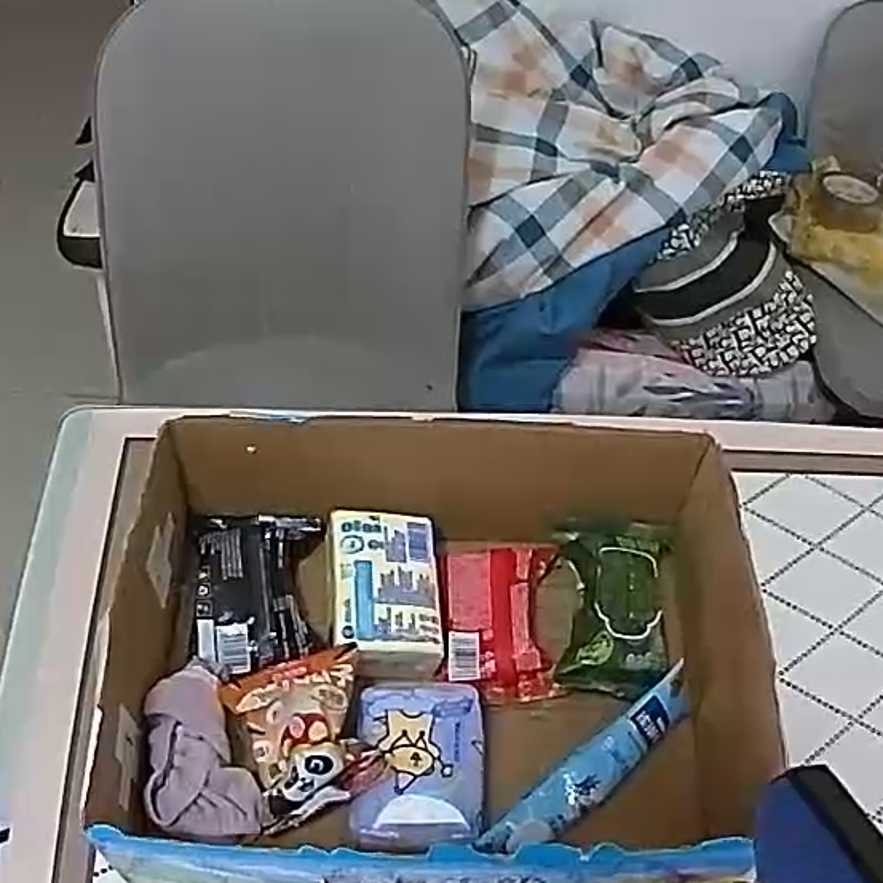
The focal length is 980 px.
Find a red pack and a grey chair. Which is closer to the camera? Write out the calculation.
Red pack: at (500, 617), depth ~ 55.1 cm
Grey chair: at (285, 206), depth ~ 95.9 cm
Comparison: 55.1 < 95.9
Answer: red pack
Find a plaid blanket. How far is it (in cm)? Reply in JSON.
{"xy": [588, 126], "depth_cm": 111.7}
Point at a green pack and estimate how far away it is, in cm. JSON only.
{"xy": [615, 609], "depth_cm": 53.0}
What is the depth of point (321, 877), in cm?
41.7
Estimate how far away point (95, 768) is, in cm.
42.7
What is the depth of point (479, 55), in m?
1.118
